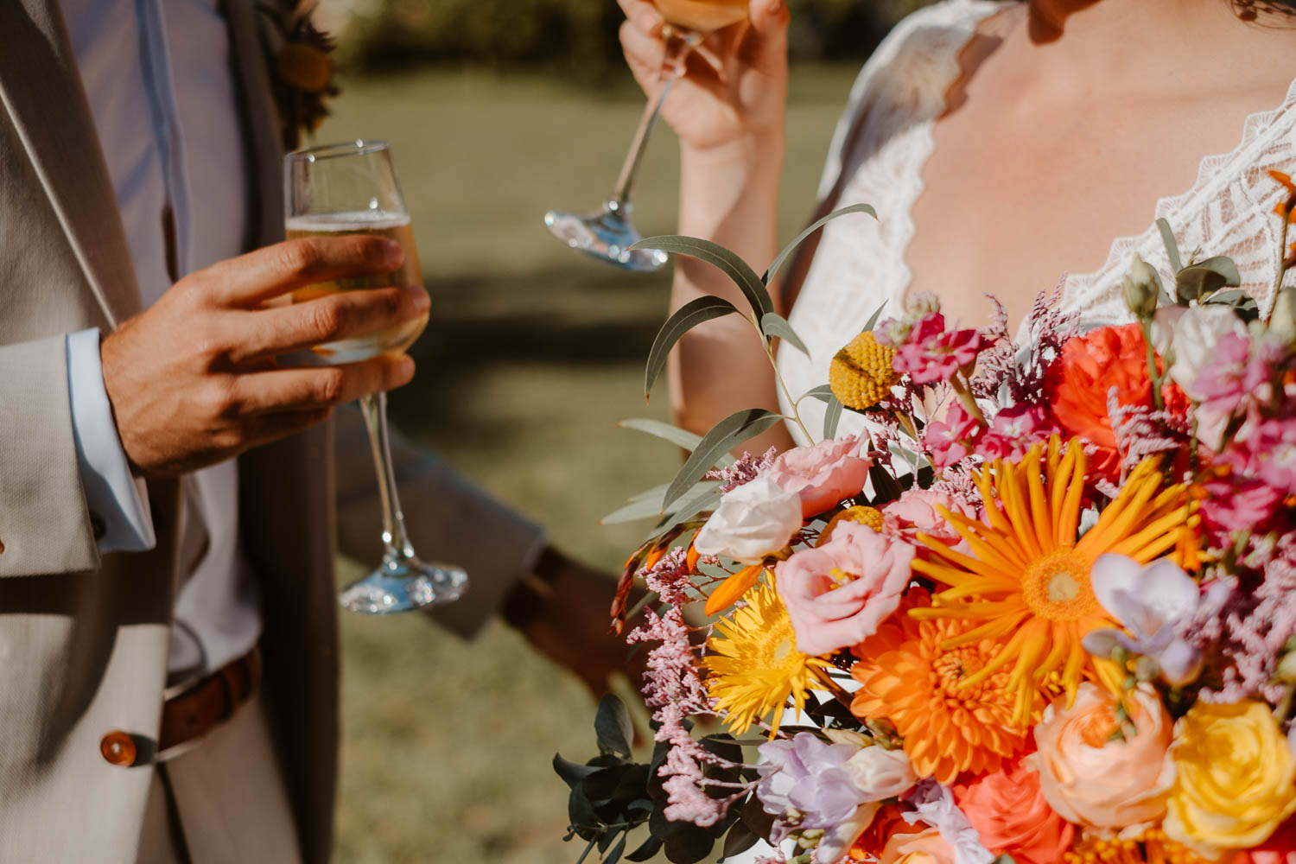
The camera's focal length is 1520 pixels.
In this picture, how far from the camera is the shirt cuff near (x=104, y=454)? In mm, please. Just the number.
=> 705
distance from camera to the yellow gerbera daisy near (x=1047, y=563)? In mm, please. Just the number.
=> 485
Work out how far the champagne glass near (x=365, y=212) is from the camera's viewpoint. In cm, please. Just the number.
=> 75.1
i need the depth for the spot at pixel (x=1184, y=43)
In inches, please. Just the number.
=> 28.3
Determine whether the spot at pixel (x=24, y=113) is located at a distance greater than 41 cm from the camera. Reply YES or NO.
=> YES
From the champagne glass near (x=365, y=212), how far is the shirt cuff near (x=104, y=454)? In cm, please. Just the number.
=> 17.1
